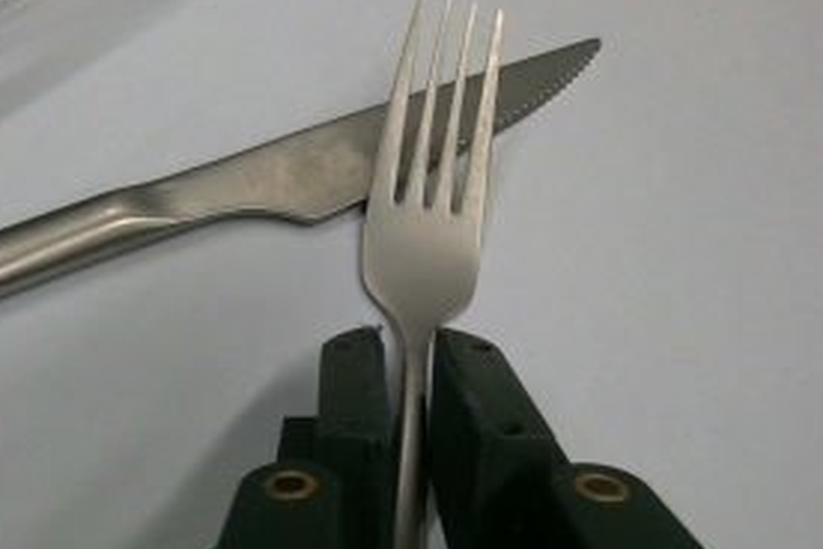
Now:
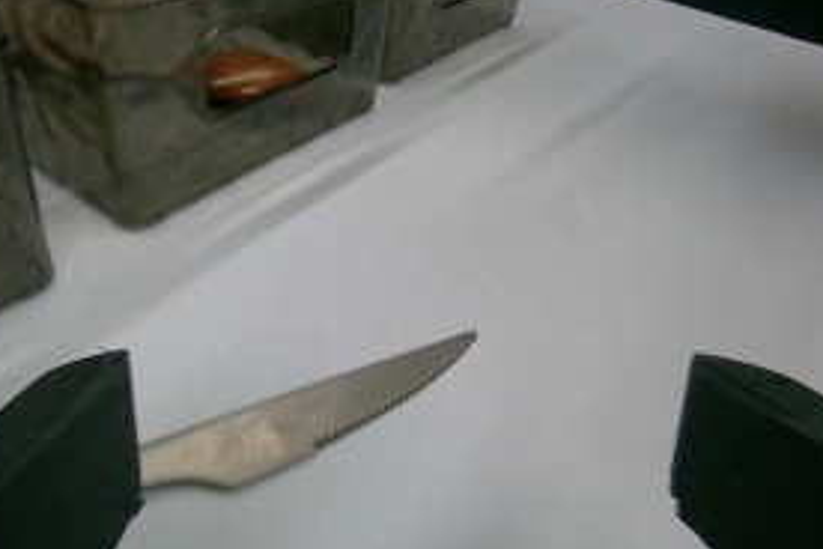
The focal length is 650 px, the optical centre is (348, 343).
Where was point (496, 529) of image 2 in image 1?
[646, 271]
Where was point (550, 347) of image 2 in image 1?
[697, 55]
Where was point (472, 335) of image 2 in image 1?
[597, 42]
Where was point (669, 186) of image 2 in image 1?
out of view
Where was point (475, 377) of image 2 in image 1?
[607, 90]
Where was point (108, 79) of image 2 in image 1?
out of view
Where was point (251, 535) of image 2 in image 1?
[347, 277]
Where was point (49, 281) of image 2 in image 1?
out of view
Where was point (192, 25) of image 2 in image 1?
out of view
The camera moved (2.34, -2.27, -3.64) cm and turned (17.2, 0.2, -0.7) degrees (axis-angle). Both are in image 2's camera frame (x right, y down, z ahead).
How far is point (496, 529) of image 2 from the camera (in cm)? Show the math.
Match in image 1: (646, 271)
Lens distortion: small
Corrected for the turn = (646, 271) rotated by (-17.2, -0.2, 0.7) degrees = (647, 472)
Shift in x = 647 - 496 = 151 px
Pixels from centre = 647 - 348 = 299 px
Depth = (focal length * move right - pixels from centre * move ahead) / shift = (650 * 2.34 - 299 * (-3.64)) / 151 = (1521 - (-1088.36)) / 151 = 2609.36 / 151 = 17.3 cm
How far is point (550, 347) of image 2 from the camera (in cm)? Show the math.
Match in image 1: (697, 55)
Lens distortion: small
Corrected for the turn = (697, 55) rotated by (-17.2, -0.2, 0.7) degrees = (669, 271)
Shift in x = 669 - 550 = 119 px
Pixels from centre = 669 - 348 = 321 px
Depth = (focal length * move right - pixels from centre * move ahead) / shift = (650 * 2.34 - 321 * (-3.64)) / 119 = (1521 - (-1168.44)) / 119 = 2689.44 / 119 = 22.6 cm
